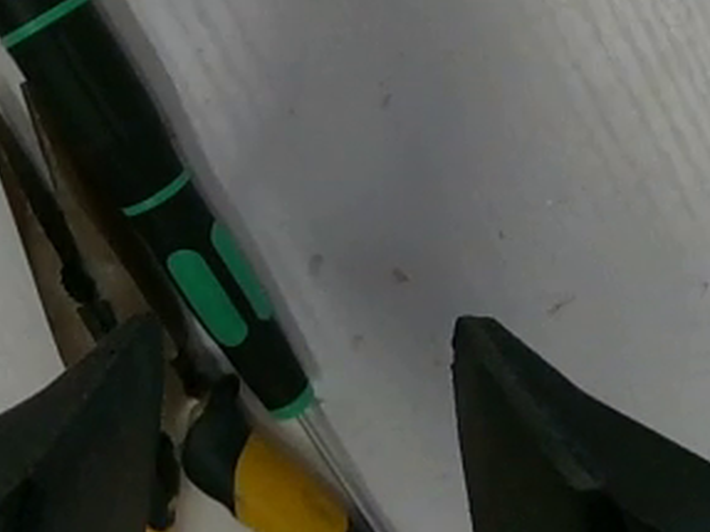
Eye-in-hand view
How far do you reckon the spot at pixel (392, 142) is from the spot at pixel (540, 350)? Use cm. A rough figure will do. Around 5 cm.
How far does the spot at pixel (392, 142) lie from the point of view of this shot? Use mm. Around 168 mm.
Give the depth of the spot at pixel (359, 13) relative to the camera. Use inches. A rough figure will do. Around 6 in.
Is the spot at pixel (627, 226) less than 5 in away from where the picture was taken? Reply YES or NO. NO.
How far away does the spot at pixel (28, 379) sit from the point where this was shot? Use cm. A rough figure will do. Around 19 cm.
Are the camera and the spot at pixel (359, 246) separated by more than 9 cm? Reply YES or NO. YES.
